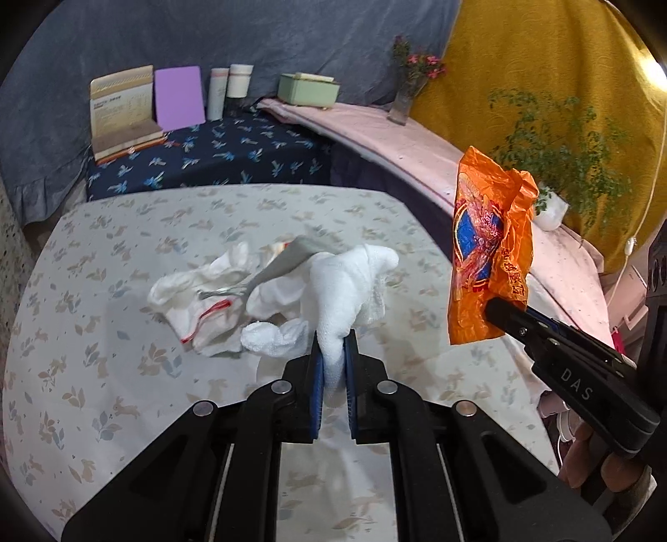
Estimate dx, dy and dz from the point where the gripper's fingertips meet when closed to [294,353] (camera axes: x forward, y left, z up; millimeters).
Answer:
(1, 21, -10)

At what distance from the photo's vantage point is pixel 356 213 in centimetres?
42.2

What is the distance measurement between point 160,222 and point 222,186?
12.7cm

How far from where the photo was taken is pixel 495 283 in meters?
0.16

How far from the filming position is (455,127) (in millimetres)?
982

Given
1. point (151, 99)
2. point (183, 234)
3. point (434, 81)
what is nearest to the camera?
point (183, 234)

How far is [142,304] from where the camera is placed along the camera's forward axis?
0.701ft

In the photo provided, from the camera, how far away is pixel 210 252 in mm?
289

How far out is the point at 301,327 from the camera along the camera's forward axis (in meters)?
0.13

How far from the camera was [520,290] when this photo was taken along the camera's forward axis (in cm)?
14.5

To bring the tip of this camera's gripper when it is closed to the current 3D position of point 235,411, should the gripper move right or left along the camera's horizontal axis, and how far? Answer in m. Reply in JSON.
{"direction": "left", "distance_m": 0.032}

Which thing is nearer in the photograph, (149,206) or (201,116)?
(149,206)

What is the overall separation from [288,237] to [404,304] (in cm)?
17.3

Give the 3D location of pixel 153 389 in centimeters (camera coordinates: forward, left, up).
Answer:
(16.3, 15.7, -10.3)

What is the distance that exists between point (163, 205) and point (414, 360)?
0.41m

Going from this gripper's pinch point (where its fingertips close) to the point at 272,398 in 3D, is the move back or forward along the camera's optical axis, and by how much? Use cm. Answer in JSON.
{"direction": "back", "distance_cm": 5.9}

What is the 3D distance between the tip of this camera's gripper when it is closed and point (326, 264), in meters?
0.04

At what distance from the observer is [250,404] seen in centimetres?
6.8

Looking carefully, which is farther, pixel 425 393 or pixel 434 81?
pixel 434 81

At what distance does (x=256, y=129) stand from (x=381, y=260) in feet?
2.53

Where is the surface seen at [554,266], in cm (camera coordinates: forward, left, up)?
(49.0, -57.8, 1.2)

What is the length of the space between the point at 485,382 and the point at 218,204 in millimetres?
444

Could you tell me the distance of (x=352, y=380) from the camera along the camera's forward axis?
85mm

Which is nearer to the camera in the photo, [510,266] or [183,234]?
[510,266]

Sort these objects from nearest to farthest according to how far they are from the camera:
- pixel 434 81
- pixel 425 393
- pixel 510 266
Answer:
pixel 510 266 → pixel 425 393 → pixel 434 81

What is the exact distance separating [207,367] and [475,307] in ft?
0.73

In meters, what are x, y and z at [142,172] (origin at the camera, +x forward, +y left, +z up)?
(0.411, 0.417, 0.212)
